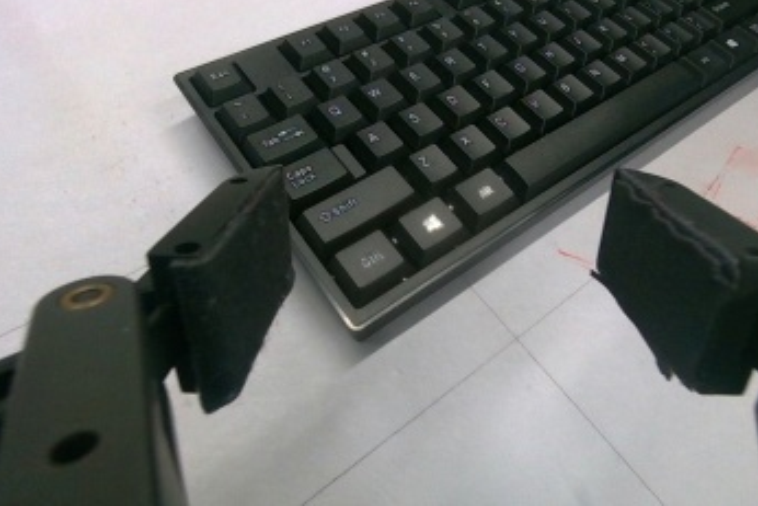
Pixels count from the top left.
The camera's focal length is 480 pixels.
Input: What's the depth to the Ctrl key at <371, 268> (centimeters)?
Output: 14
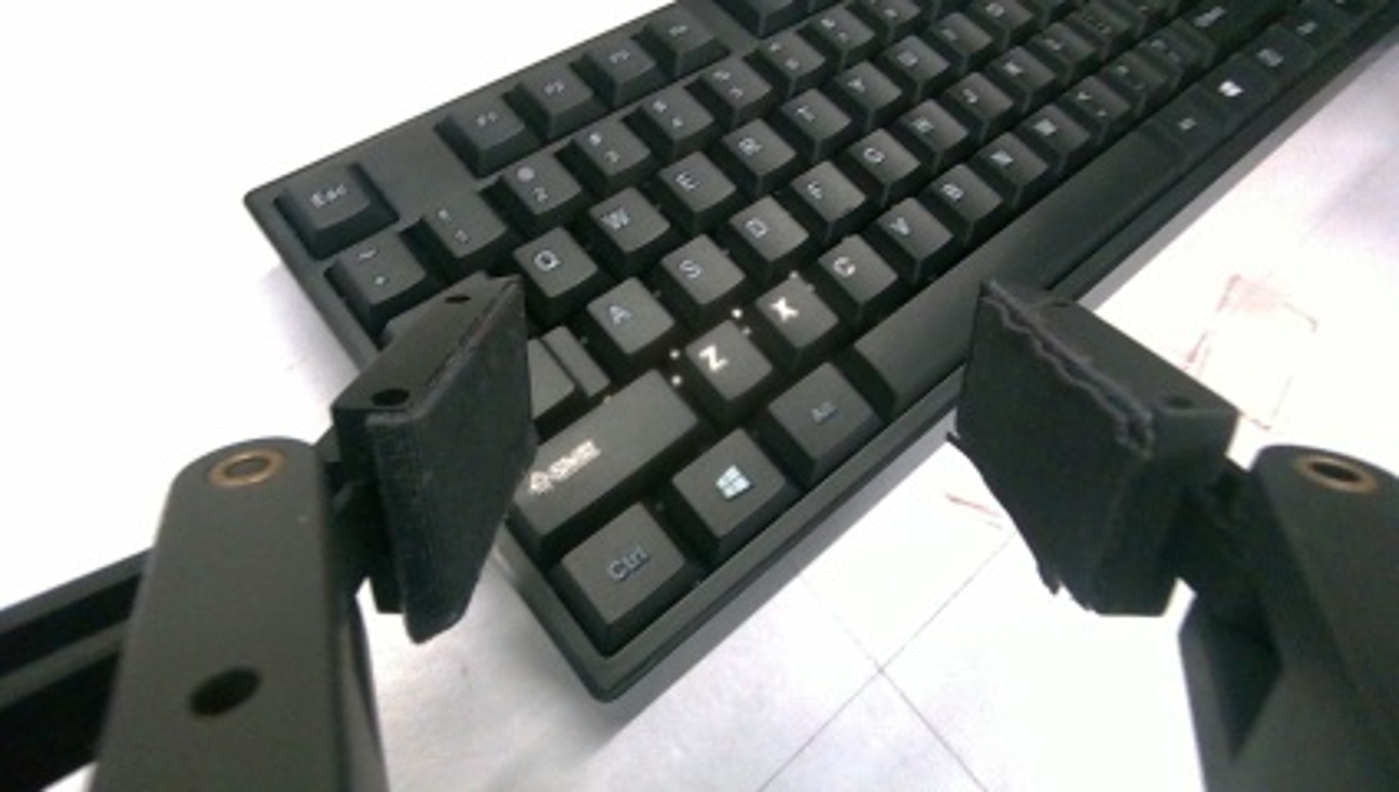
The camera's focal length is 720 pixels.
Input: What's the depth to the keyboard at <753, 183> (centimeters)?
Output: 16
